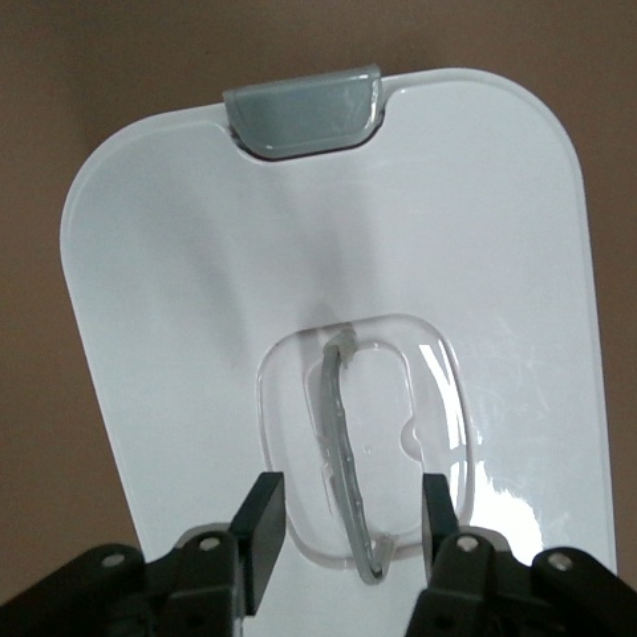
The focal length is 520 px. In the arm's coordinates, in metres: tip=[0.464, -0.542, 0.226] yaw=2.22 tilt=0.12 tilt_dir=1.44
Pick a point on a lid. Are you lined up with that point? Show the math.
Lid: at (396, 279)
Where the gripper would land: (347, 428)
Error right in the image: about 0.024 m
Error up in the image: about 0.070 m
Image right, in the arm's axes = (cos(yaw), sin(yaw)) = (cos(2.22), sin(2.22)) = (-0.605, 0.797)
Image up, in the arm's axes = (-sin(yaw), cos(yaw)) = (-0.797, -0.605)
Move = error right * image right + error up * image up = 0.024 * (-0.605, 0.797) + 0.070 * (-0.797, -0.605) = (-0.070, -0.023) m
Target = tip + move = (0.464, -0.542) + (-0.070, -0.023) = (0.394, -0.565) m
Length of the move = sqrt((-0.070)^2 + (-0.023)^2) = 0.074 m
Lined up (within 0.02 m)? 0.074 >= 0.02, so no
